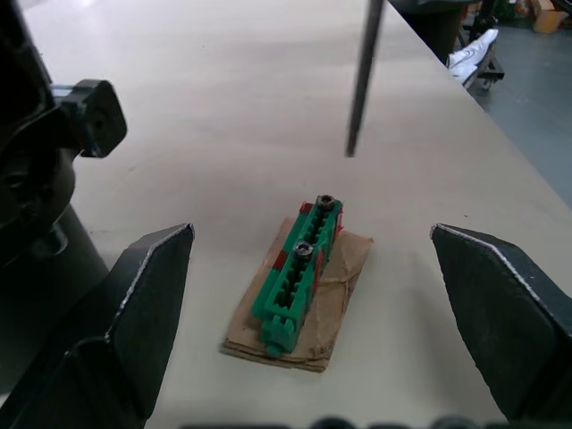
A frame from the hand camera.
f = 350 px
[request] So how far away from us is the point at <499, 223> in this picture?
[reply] 121 mm
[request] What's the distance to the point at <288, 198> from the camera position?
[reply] 133 mm
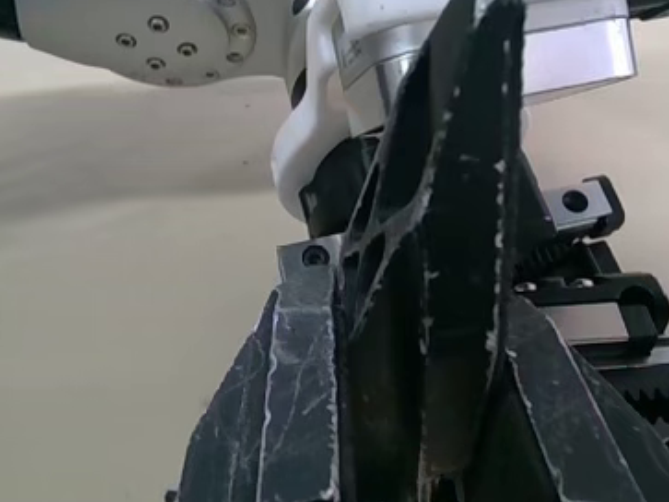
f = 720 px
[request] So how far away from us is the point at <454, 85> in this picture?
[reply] 60 mm
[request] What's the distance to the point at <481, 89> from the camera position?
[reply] 60 mm
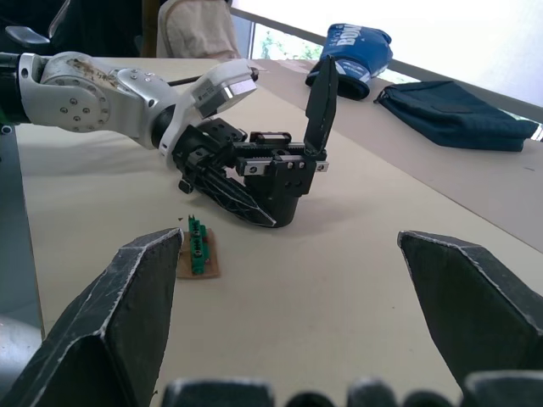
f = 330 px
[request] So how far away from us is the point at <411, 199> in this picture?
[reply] 366 mm
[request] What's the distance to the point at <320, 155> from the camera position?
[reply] 260 mm
